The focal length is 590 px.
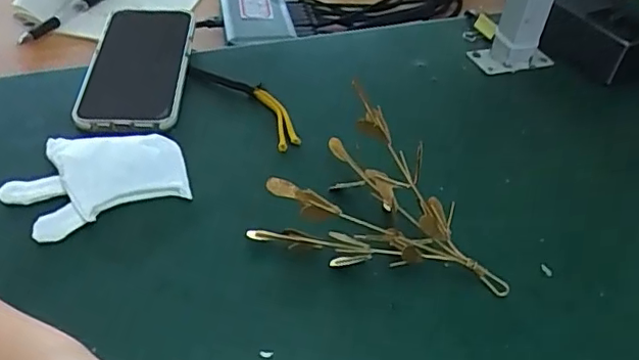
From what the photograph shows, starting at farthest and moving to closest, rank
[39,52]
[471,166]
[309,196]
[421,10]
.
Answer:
[421,10] → [39,52] → [471,166] → [309,196]

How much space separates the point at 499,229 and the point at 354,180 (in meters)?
0.11

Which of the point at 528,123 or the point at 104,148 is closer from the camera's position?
the point at 104,148

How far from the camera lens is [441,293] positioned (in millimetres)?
390

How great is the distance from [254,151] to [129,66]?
0.464 ft

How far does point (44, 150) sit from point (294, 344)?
0.23m

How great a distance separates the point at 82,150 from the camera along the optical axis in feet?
1.41

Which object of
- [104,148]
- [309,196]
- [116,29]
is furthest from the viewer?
[116,29]

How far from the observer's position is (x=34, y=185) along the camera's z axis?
40.9cm

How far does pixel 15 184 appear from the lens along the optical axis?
409mm

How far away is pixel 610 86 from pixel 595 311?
27.2cm

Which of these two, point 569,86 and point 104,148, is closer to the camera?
point 104,148

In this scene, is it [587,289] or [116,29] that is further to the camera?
[116,29]

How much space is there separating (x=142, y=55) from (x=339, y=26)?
0.22 m

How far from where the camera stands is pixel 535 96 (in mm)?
561

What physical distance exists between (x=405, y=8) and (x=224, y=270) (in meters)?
0.43

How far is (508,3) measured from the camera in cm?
58.6

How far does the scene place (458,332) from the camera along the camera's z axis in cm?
38.2

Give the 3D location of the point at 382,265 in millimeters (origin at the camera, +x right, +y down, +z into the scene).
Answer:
(42, 57, 391)

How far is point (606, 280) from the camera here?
40.0 centimetres

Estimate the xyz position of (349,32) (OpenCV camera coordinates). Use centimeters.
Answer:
(3.1, -15.4, 61.3)

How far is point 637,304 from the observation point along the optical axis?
0.39 meters

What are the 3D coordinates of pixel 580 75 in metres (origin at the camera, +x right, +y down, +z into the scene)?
(0.262, -0.105, 0.593)
